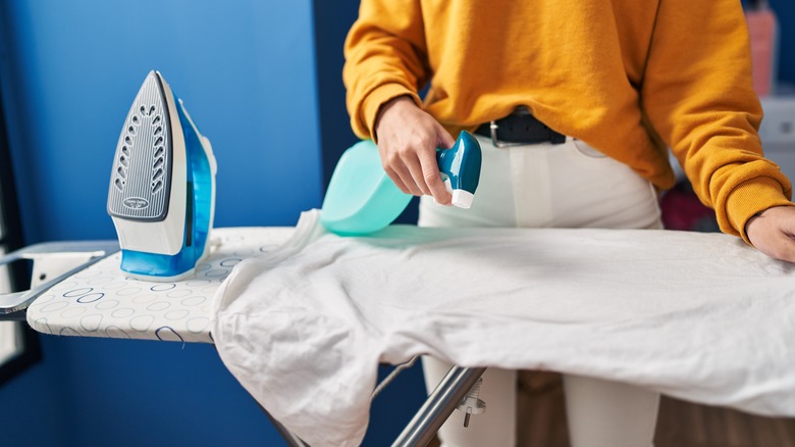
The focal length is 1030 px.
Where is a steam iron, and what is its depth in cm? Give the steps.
Position in the image: (161, 188)
Endpoints: (157, 71), (163, 280)
Size in pixels = sqrt((163 - 157)**2 + (280 - 71)**2) = 209 px
Actual size ~ 27.5 cm
Depth = focal length * actual size / size in pixels = 1030 * 27.5 / 209 = 135.5 cm
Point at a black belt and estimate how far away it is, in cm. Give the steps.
Position in the image: (519, 130)
Endpoints: (478, 128), (565, 136)
Size in pixels = sqrt((565 - 478)**2 + (136 - 128)**2) = 87 px
Actual size ~ 12.2 cm
Depth = focal length * actual size / size in pixels = 1030 * 12.2 / 87 = 144.4 cm
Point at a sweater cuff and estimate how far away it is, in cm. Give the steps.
Position in the image: (751, 203)
Endpoints: (722, 228), (778, 182)
Size in pixels = sqrt((778 - 722)**2 + (228 - 182)**2) = 72 px
Actual size ~ 8.9 cm
Depth = focal length * actual size / size in pixels = 1030 * 8.9 / 72 = 127.3 cm
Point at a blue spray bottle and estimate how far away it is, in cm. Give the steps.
Position in the image: (381, 195)
Endpoints: (322, 207), (481, 160)
Size in pixels = sqrt((481 - 322)**2 + (207 - 160)**2) = 166 px
Actual size ~ 23.1 cm
Depth = focal length * actual size / size in pixels = 1030 * 23.1 / 166 = 143.3 cm
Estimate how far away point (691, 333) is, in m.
1.077
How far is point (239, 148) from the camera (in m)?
1.756
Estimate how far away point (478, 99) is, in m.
1.466
